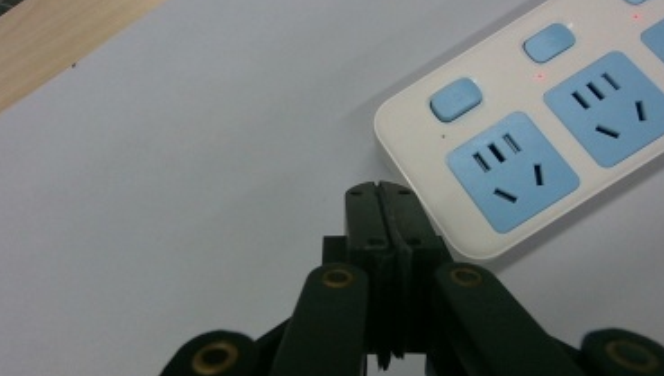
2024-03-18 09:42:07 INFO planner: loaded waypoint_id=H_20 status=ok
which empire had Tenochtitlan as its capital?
The Aztec Empire
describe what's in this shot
A closed black gripper is over a pale surface next to a white power strip with light blue sockets and switches, with some wood showing in the top left corner.
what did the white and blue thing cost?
Can't tell from a photo.
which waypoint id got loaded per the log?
The loaded waypoint id is H_20.
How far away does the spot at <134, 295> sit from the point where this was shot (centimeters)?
18.3 cm
